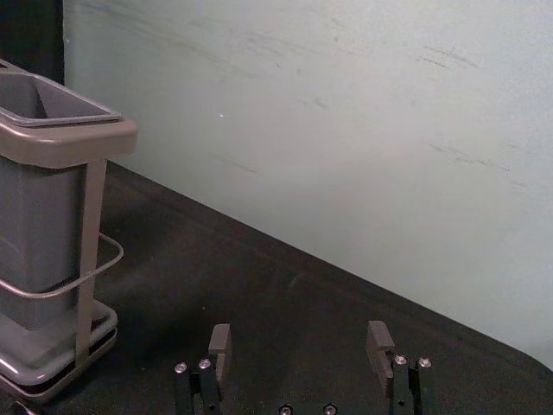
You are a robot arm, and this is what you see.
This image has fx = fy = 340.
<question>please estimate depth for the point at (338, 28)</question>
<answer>about 23.4 in</answer>
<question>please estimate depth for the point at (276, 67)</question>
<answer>about 25.7 in</answer>
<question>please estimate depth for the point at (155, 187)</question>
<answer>about 18.4 in</answer>
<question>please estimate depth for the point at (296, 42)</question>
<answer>about 24.6 in</answer>
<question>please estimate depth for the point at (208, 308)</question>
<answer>about 12.1 in</answer>
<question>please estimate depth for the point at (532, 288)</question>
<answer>about 25.6 in</answer>
